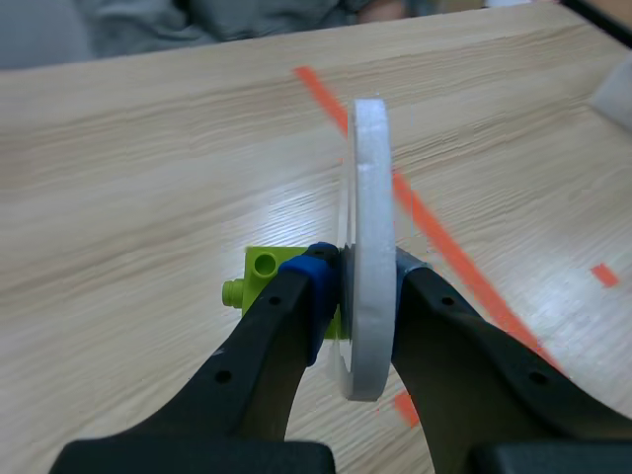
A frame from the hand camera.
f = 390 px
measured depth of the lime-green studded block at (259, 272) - 158 mm
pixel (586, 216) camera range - 365 mm
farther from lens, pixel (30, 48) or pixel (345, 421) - pixel (30, 48)
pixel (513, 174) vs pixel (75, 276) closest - pixel (75, 276)
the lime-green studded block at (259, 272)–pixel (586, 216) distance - 348 mm
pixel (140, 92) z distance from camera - 353 mm
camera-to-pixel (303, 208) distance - 311 mm
